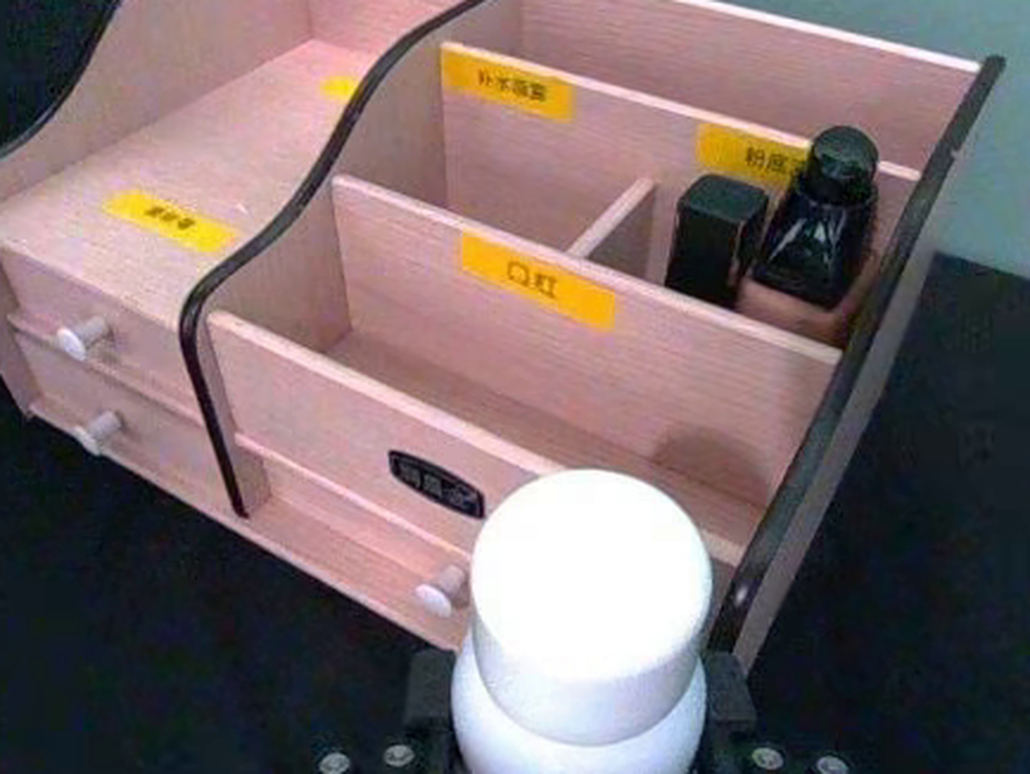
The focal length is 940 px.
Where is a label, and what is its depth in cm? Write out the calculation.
Location: (547, 283)
Edge pixels: (461, 247), (613, 314)
Span in the image = √((613 − 461)² + (314 − 247)²) = 166 px
Physical span ≈ 4.9 cm
Distance = focal length × physical span / span in the image = 940 × 4.9 / 166 = 27.7 cm
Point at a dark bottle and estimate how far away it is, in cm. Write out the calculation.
Location: (815, 245)
Edge pixels: (795, 296), (858, 132)
Span in the image = √((858 − 795)² + (296 − 132)²) = 176 px
Physical span ≈ 4.3 cm
Distance = focal length × physical span / span in the image = 940 × 4.3 / 176 = 23.0 cm
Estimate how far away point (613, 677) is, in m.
0.119
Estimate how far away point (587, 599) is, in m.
0.123
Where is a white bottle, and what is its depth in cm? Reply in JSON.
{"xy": [577, 673], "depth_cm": 11.8}
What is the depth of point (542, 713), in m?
0.126
